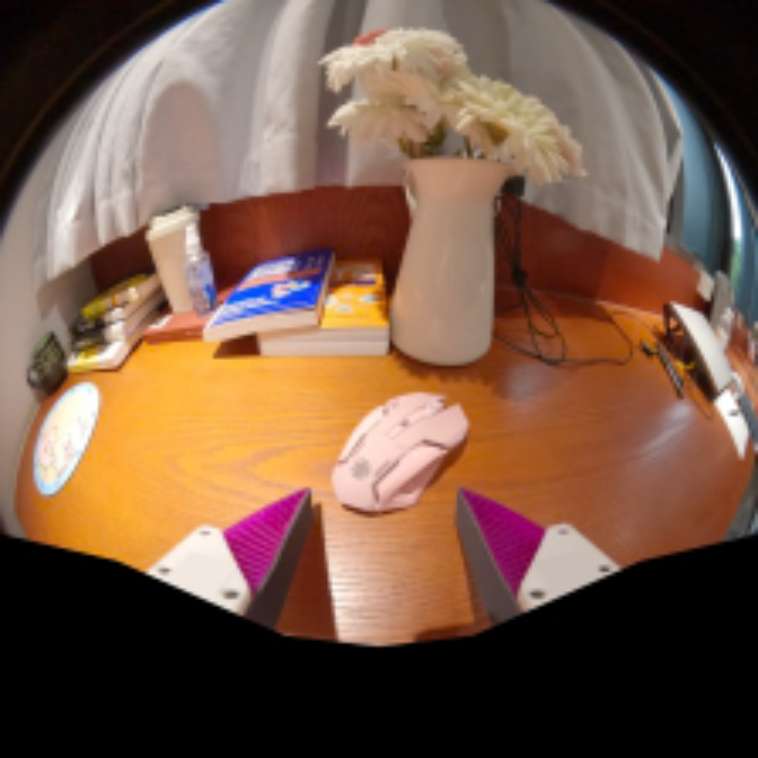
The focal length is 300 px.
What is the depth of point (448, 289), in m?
0.272
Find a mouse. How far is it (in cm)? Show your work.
Location: (397, 444)
Opposite edges: (359, 423), (431, 479)
Size in pixels = √((431 - 359)² + (479 - 423)²) = 91 px
True size ≈ 6.6 cm
Depth = focal length × true size / size in pixels = 300 × 6.6 / 91 = 21.8 cm
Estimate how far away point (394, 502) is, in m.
0.192
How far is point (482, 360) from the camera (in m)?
0.333
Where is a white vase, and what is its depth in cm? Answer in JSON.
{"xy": [444, 302], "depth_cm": 28.0}
